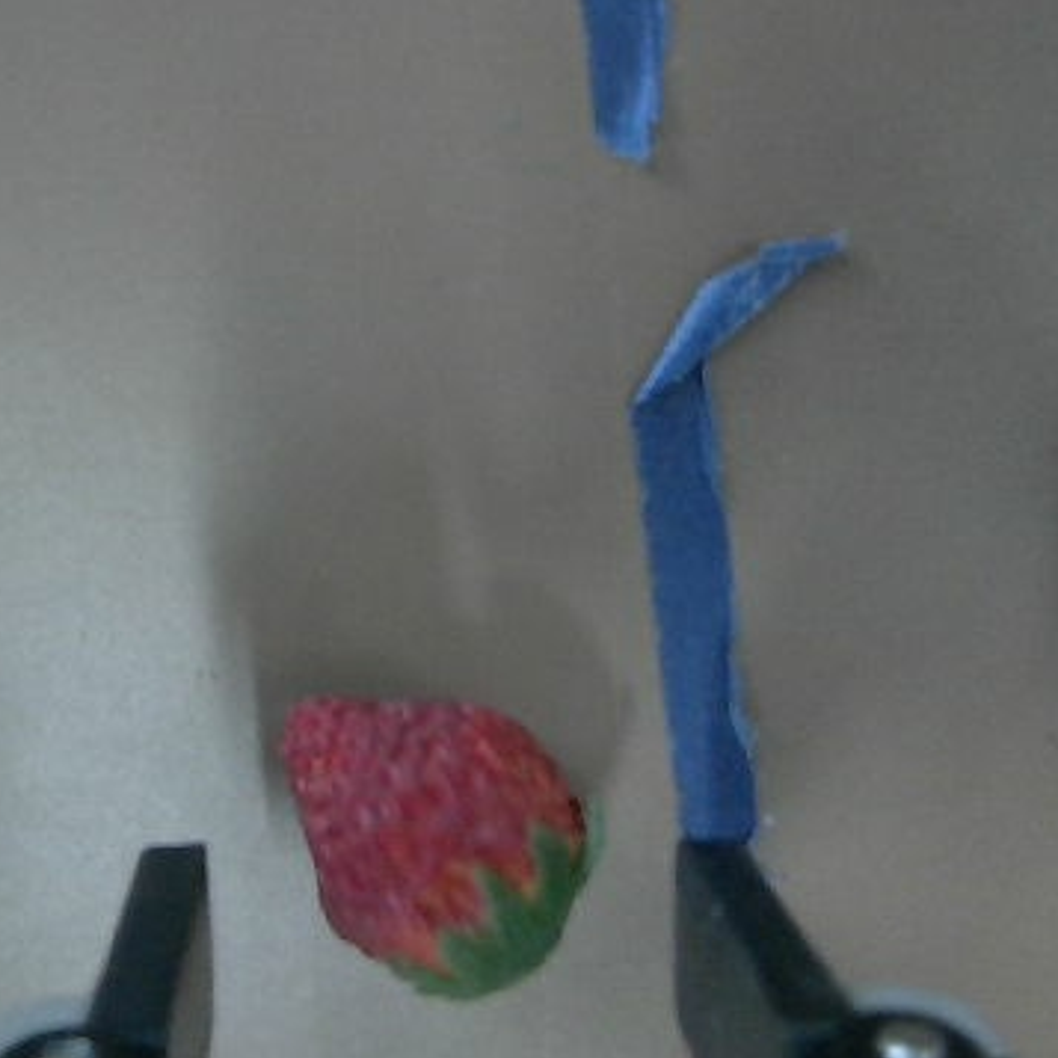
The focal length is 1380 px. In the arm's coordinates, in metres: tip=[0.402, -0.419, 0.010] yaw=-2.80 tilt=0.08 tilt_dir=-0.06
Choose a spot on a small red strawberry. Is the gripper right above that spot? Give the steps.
Small red strawberry: pixel (446, 831)
Going straight down, the gripper lands at: (440, 917)
Gap right in the image ~ 0.002 m
Gap up in the image ~ 0.014 m
Image right, in the arm's axes = (cos(yaw), sin(yaw)) = (cos(-2.80), sin(-2.80)) = (-0.942, -0.335)
Image up, in the arm's axes = (-sin(yaw), cos(yaw)) = (0.335, -0.942)
Move = gap right * image right + gap up * image up = 0.002 * (-0.942, -0.335) + 0.014 * (0.335, -0.942) = (0.003, -0.014) m
New position = tip + move = (0.402, -0.419) + (0.003, -0.014) = (0.405, -0.433) m
Distance to move = sqrt(0.003**2 + (-0.014)**2) = 0.014 m
Lined up (within 0.02 m)? 0.014 < 0.02, so yes
